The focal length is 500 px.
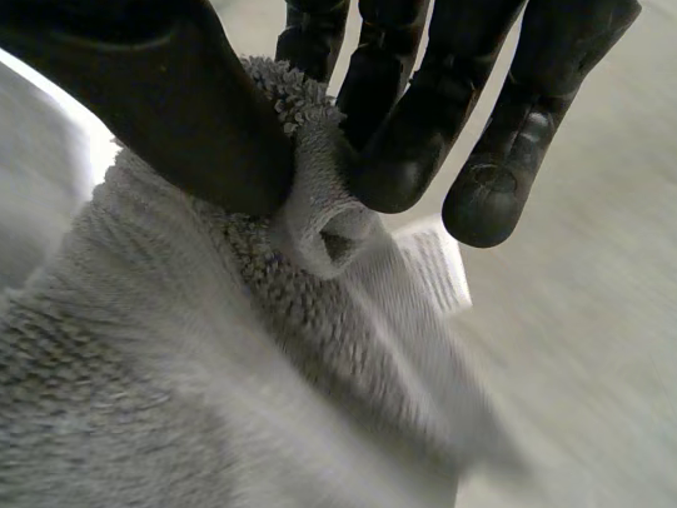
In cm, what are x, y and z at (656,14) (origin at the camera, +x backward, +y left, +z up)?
(-53.9, -34.7, 26.2)

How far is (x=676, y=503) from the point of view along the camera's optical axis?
0.45 meters

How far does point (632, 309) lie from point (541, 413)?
13.8 centimetres

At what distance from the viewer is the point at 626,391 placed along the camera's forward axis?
484 mm

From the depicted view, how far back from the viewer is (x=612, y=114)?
0.54 meters

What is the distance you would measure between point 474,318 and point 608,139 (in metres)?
0.24

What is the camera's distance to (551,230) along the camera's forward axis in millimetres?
540

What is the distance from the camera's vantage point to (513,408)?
1.708ft

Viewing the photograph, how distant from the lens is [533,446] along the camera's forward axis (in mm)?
507

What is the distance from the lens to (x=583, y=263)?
1.708 feet

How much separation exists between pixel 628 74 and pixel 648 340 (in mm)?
286

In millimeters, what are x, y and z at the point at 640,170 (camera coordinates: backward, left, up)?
(-516, -314, 87)

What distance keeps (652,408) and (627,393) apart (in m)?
0.02

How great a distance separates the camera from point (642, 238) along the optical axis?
504 millimetres

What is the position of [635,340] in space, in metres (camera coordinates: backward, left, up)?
(-0.489, -0.291, -0.086)

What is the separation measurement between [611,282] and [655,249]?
0.05 metres

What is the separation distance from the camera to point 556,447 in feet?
1.63

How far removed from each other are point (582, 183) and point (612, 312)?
5.52 inches
